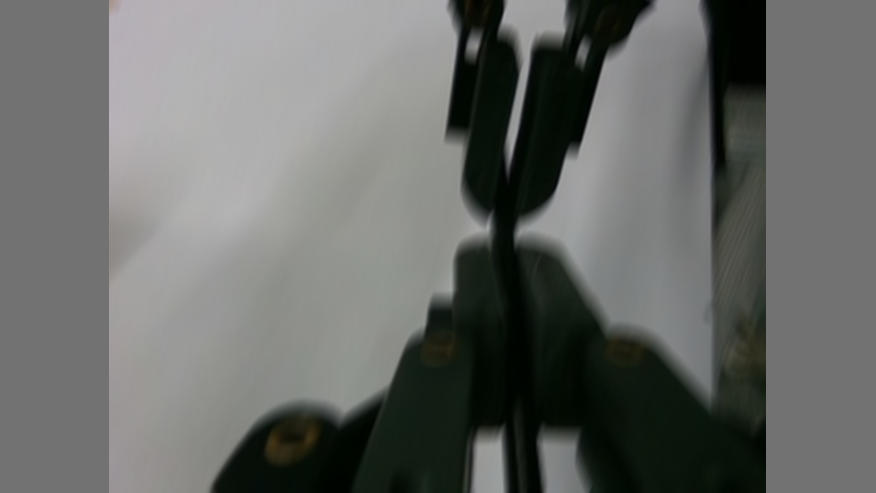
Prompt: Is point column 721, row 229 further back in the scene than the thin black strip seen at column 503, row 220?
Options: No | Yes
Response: Yes

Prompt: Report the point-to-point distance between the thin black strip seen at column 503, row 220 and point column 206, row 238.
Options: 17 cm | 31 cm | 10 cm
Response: 17 cm

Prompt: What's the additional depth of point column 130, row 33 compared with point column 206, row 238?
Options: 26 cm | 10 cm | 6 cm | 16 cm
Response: 16 cm

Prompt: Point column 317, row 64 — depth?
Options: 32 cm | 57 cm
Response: 32 cm

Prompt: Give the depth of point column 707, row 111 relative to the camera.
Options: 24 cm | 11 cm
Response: 24 cm

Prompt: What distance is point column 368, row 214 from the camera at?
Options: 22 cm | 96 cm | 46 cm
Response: 22 cm

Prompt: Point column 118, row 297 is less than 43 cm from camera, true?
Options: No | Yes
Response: Yes

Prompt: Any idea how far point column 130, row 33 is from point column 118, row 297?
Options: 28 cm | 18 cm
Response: 28 cm

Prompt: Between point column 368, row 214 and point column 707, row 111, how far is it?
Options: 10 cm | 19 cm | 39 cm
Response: 19 cm

